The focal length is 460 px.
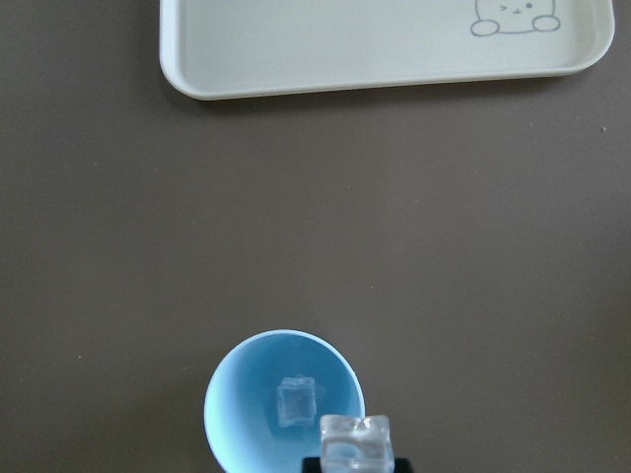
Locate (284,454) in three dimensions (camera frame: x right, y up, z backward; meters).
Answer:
(-0.019, -0.132, -0.274)

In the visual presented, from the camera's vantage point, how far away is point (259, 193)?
31.5cm

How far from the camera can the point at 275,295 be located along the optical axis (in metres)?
0.305

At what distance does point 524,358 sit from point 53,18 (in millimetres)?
414

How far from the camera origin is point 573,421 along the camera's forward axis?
28.0 centimetres

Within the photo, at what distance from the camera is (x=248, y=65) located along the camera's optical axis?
325 mm

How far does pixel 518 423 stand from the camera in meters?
0.283

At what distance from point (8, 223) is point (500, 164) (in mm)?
347

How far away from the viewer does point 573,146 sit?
0.301 metres

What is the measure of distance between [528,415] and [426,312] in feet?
0.287

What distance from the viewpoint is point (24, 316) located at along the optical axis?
12.48 inches

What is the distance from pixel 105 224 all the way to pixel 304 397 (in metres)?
0.182

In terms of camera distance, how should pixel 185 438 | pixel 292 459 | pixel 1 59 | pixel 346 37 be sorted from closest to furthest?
pixel 292 459
pixel 185 438
pixel 346 37
pixel 1 59

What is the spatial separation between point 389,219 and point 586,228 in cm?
12.6

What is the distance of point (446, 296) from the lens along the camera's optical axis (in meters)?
0.296

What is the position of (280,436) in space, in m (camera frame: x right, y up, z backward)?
(-0.022, -0.123, -0.279)

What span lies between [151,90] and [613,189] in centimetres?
32.4

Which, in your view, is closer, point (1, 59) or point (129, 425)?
point (129, 425)

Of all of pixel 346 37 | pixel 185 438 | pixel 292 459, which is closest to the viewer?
pixel 292 459

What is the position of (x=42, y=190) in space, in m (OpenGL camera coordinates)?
(-0.197, 0.032, -0.328)

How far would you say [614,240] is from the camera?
0.292m

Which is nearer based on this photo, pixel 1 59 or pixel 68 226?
pixel 68 226

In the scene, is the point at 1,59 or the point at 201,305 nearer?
the point at 201,305
